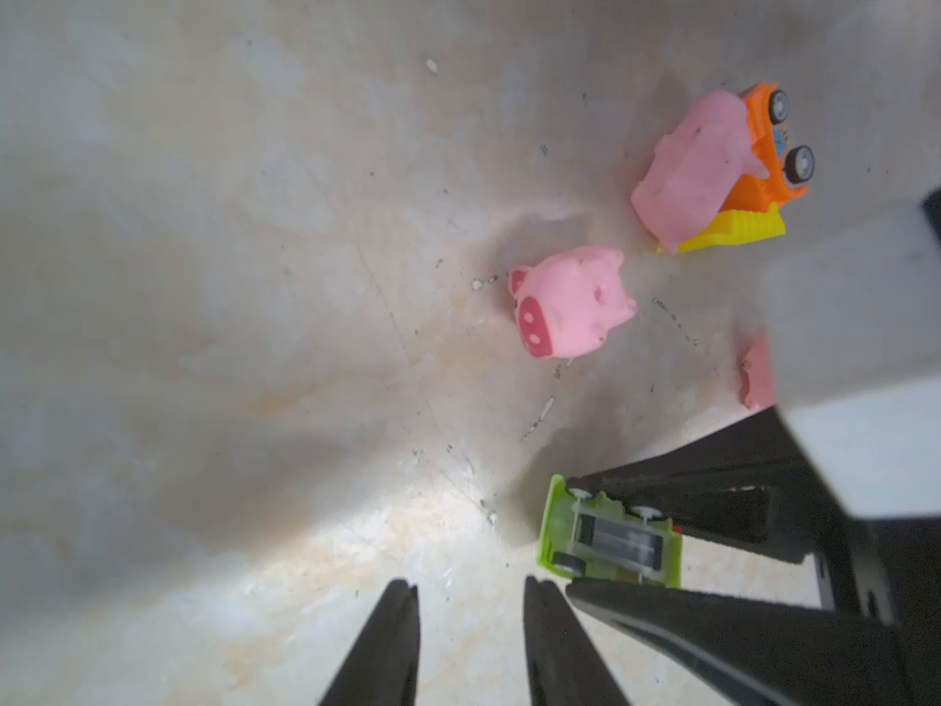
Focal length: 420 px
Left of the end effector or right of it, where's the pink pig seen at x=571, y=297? right
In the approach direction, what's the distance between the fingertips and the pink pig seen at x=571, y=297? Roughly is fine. It's 2 in.
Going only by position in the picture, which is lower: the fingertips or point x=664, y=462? The fingertips are lower in the picture.
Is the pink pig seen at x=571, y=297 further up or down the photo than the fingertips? In the photo, the pink pig seen at x=571, y=297 appears further up.
